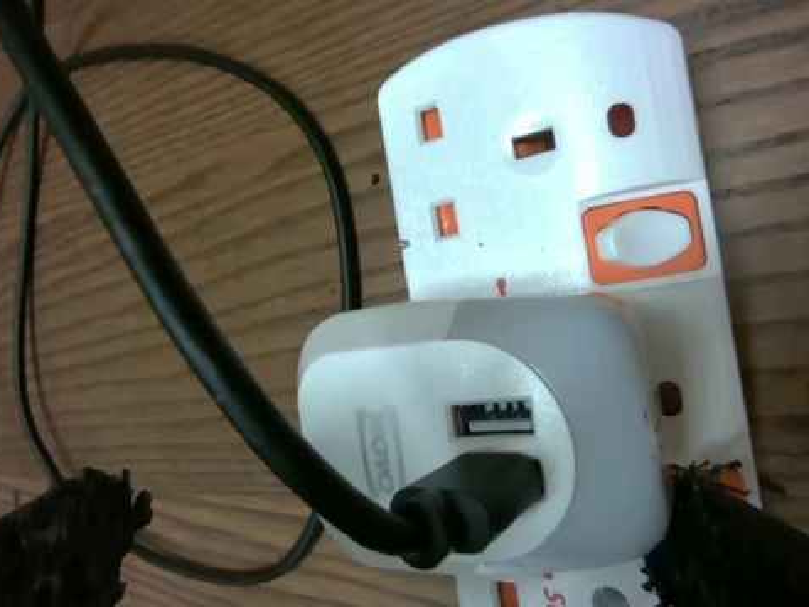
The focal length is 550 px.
lens-to-socket at column 543, row 76 distance: 11.0 cm.
lens-to-orange switch at column 642, row 236 distance: 10.5 cm.
lens-to-white adapter at column 592, row 405 distance: 8.0 cm.
lens-to-charger at column 150, row 253 distance: 5.7 cm.
the orange switch at column 642, row 236 major axis length: 2.2 cm.
